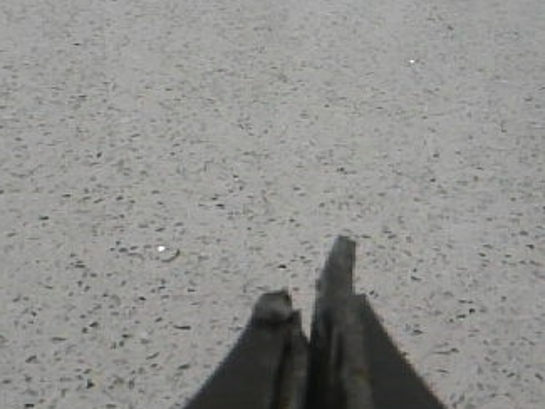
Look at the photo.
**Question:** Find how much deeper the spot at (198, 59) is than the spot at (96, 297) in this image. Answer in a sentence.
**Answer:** It's 14.9 cm deeper.

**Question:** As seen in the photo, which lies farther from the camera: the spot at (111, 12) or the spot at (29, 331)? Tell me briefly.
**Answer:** the spot at (111, 12)

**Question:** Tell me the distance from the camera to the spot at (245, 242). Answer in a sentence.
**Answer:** It's roughly 25.6 cm from the lens.

